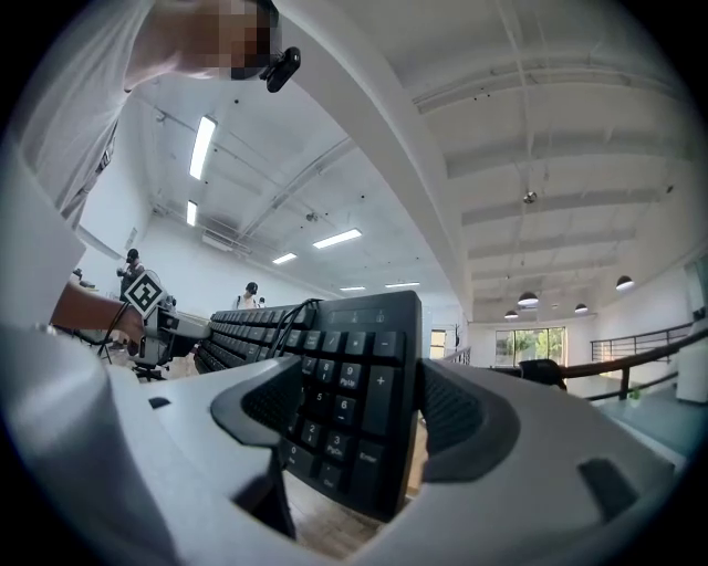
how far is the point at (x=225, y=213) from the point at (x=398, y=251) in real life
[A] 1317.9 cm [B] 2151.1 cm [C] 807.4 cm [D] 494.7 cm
D
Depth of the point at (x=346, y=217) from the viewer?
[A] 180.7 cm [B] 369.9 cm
B
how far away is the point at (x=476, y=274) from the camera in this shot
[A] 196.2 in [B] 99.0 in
A
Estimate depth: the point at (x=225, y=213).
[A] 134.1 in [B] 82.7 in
A
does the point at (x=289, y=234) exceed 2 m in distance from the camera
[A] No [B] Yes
B
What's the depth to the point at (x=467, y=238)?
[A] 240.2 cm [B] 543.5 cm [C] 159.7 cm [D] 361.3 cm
D
